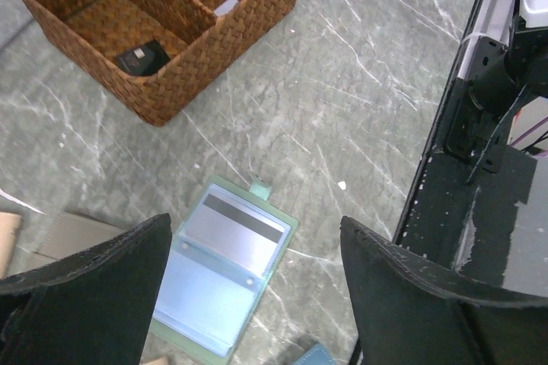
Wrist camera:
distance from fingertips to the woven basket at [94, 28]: 38.3 cm.
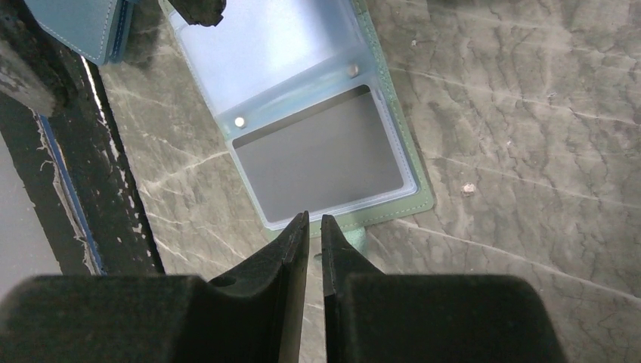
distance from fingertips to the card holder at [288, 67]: 7.8 cm.
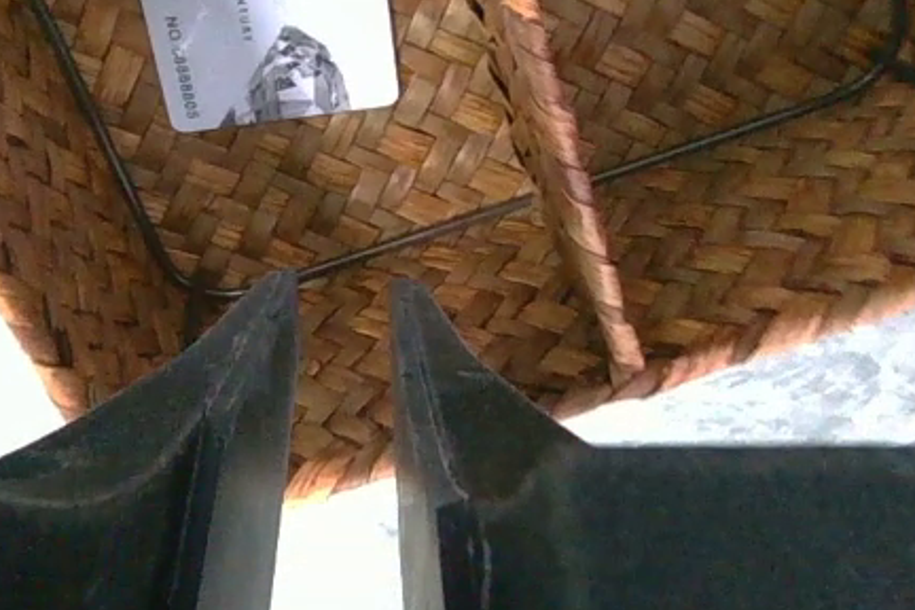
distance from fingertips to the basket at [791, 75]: 13.7 cm.
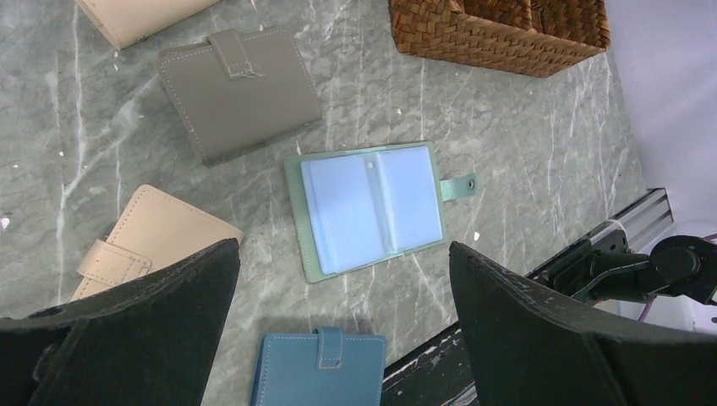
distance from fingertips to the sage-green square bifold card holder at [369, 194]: 18.1 cm.
